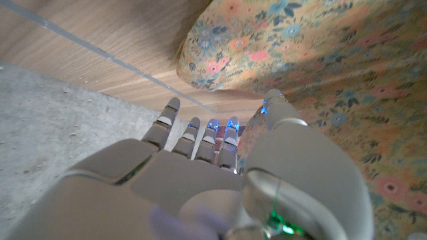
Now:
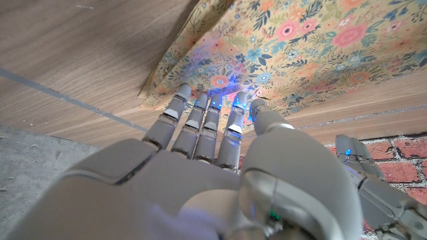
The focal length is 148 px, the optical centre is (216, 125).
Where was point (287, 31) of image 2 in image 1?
moved
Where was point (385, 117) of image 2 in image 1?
out of view
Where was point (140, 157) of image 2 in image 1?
on the gripper
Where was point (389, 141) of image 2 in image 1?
out of view
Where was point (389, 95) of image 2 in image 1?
out of view
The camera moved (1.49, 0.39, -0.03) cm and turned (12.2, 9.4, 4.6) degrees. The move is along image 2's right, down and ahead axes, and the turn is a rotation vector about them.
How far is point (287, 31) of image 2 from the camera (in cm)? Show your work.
Match in image 1: it moved, so can't triangulate
Depth by eye ≈ 12.0 cm
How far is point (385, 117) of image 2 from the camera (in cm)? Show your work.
Match in image 1: out of view, so can't triangulate
Depth by eye ≈ 36.1 cm
